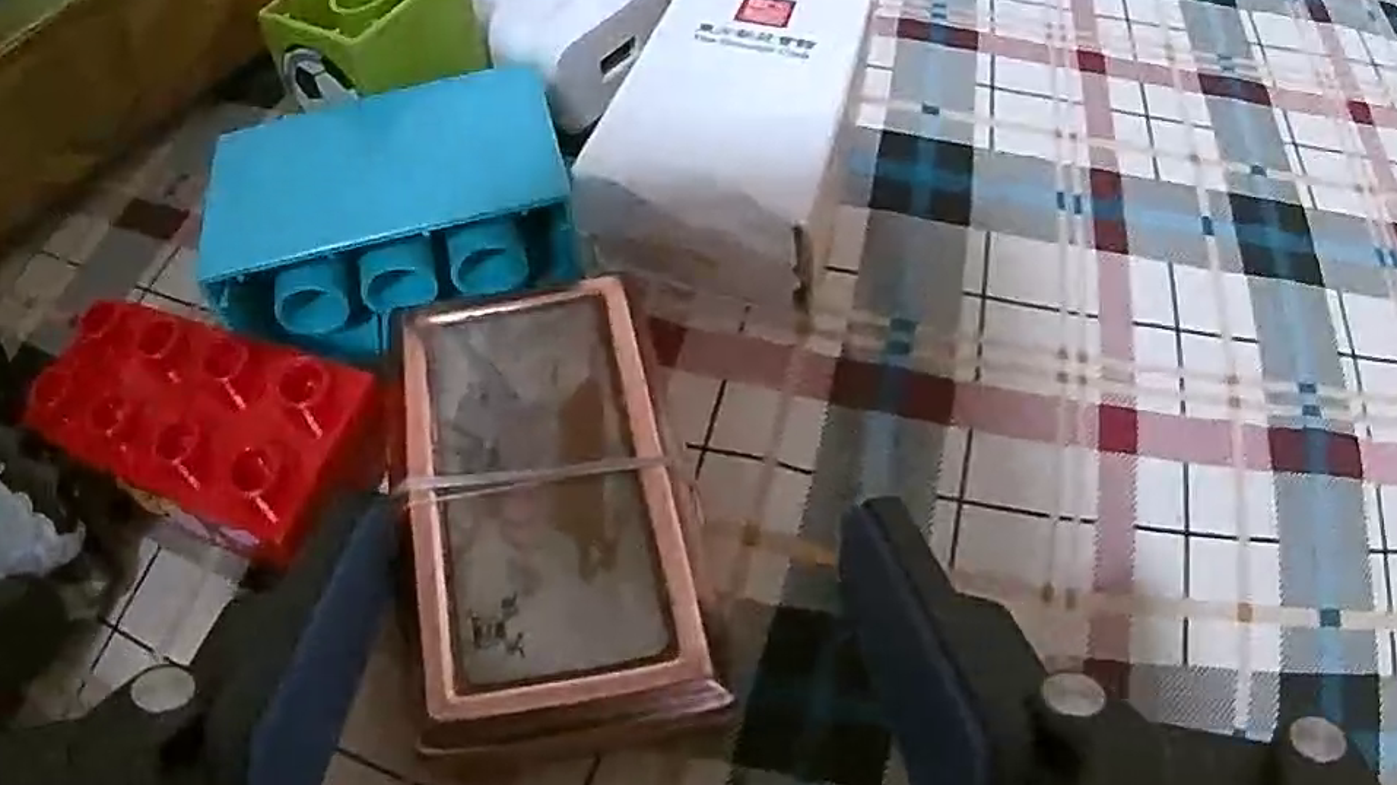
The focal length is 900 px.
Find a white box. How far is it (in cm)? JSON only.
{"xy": [711, 161], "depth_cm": 14.9}
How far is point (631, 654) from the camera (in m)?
0.105
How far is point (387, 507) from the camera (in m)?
0.114
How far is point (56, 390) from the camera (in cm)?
13.6
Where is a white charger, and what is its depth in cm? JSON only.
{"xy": [565, 15], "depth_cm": 18.7}
